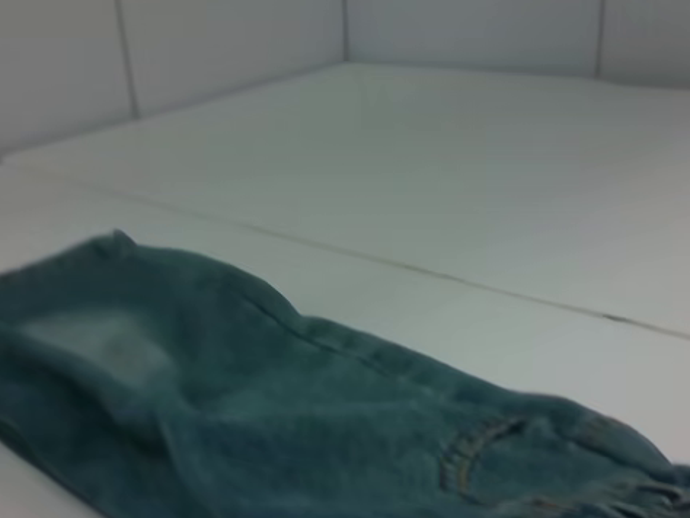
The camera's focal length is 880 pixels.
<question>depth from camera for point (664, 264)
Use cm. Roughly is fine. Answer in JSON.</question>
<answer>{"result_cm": 58}</answer>
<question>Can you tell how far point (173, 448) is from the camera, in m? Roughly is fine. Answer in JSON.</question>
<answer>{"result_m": 0.37}</answer>
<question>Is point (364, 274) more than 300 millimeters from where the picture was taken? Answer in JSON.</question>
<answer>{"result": true}</answer>
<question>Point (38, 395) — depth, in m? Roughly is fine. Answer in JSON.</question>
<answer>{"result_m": 0.43}</answer>
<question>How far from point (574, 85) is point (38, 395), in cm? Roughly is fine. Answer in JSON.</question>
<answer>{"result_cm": 88}</answer>
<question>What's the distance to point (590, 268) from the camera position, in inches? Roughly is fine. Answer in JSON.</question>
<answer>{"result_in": 23}</answer>
